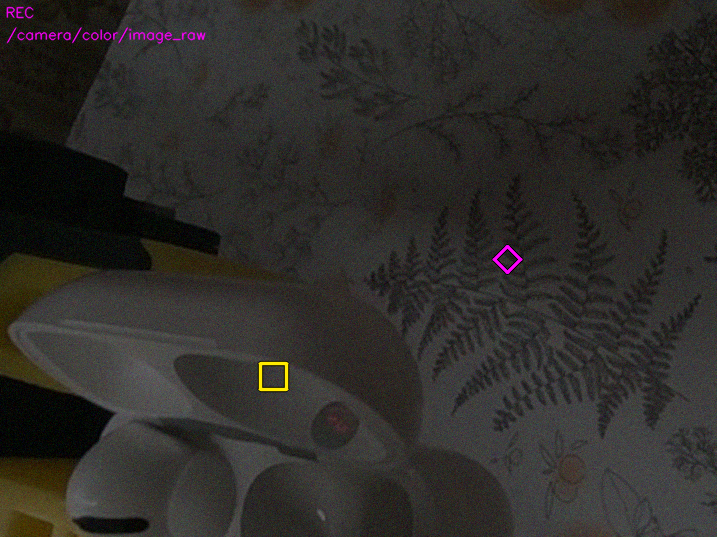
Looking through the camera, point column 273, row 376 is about 8.8 cm away.
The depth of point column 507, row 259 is 32.3 cm.
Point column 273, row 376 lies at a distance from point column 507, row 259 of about 24.6 cm.
